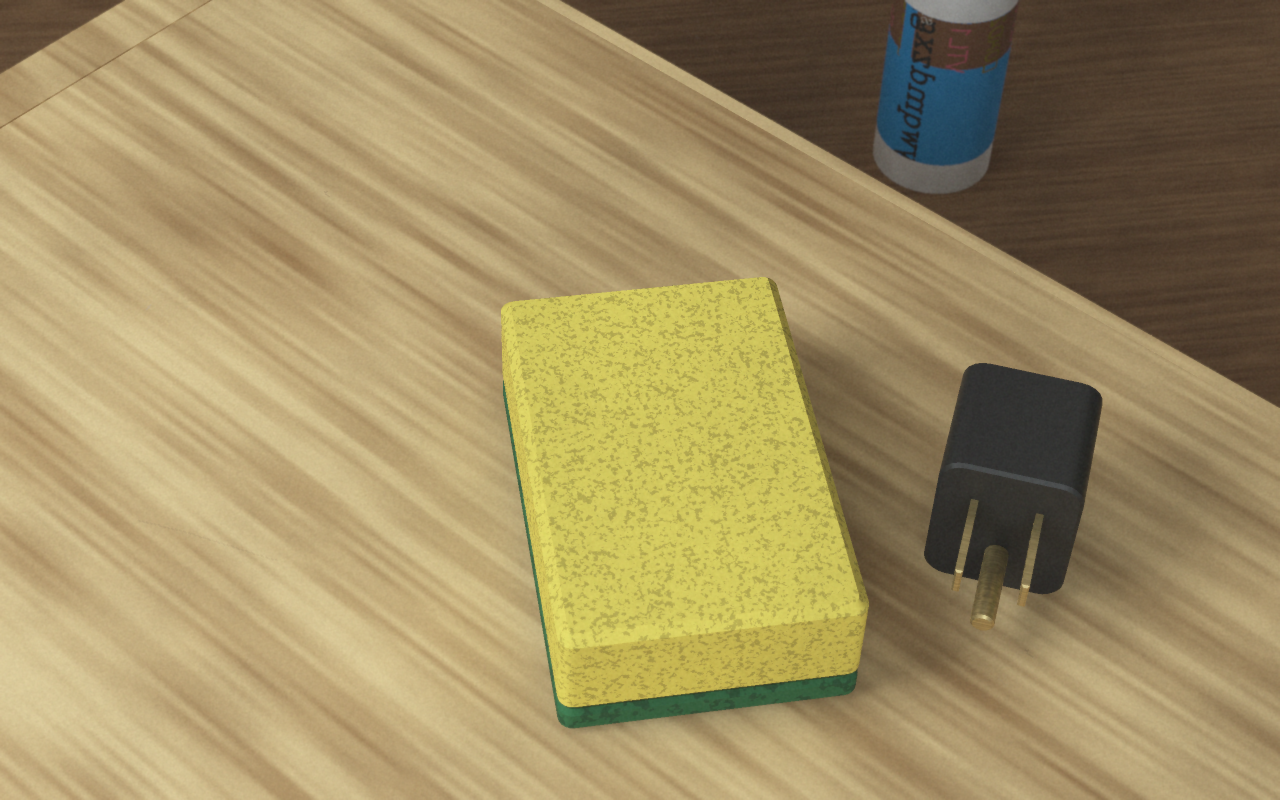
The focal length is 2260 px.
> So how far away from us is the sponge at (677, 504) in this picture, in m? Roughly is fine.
I'd estimate 0.43 m.
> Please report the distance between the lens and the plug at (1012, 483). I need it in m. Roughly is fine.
Looks like 0.43 m.
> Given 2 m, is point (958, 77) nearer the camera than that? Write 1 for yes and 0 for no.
1
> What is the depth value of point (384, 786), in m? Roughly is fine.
Its depth is about 0.42 m.
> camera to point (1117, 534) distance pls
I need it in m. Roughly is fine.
Depth: 0.47 m.
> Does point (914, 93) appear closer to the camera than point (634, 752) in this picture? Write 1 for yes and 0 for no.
0
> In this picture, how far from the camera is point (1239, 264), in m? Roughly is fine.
Point (1239, 264) sits about 0.89 m away.
